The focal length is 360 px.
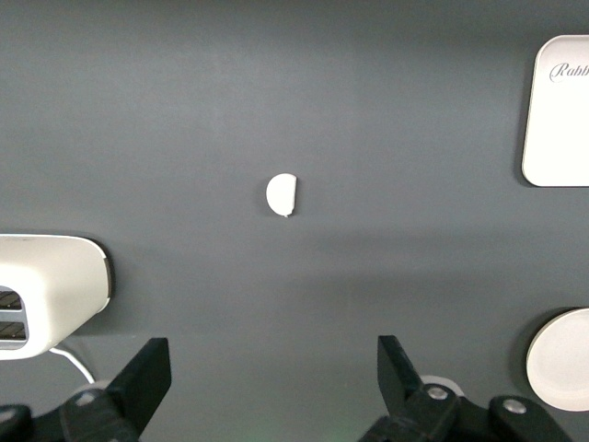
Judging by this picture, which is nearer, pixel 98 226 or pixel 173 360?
pixel 98 226

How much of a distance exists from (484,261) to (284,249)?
33.7 centimetres

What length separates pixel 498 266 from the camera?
600mm

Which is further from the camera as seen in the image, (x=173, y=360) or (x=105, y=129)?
(x=173, y=360)

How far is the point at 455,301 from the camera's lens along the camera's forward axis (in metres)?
0.612

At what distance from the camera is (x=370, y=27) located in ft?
1.724

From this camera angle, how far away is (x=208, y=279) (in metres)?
0.606

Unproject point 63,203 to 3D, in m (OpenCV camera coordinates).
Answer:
(-0.384, -0.034, 0.580)

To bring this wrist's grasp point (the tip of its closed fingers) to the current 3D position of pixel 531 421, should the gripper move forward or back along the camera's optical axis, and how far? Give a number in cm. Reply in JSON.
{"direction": "back", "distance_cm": 7.3}

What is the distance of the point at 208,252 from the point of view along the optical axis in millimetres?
596

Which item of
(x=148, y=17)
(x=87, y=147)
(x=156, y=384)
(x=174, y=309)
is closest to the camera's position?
(x=156, y=384)

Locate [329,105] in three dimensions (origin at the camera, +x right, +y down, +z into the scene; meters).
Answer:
(0.049, -0.184, 0.548)

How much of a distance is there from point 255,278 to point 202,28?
15.65 inches

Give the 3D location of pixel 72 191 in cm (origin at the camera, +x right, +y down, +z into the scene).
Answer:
(-36.6, -5.5, 57.5)

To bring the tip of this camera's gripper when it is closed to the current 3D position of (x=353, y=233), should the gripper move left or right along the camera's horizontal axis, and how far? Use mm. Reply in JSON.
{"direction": "right", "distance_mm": 103}

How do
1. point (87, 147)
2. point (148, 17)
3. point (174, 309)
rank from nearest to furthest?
point (148, 17) < point (87, 147) < point (174, 309)

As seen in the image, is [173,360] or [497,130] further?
[173,360]

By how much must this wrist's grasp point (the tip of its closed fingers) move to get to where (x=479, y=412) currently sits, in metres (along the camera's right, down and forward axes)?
(0.064, -0.007, -0.060)

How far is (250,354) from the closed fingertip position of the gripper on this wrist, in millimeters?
504

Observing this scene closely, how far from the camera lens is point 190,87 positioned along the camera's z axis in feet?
1.781

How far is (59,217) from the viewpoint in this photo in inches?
23.00

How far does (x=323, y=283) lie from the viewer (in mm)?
607

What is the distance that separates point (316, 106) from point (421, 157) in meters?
0.184

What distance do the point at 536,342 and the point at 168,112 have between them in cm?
71.9

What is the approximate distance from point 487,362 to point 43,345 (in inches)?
27.58

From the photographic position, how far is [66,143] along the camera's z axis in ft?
1.836

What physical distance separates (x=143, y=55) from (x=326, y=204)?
360 millimetres
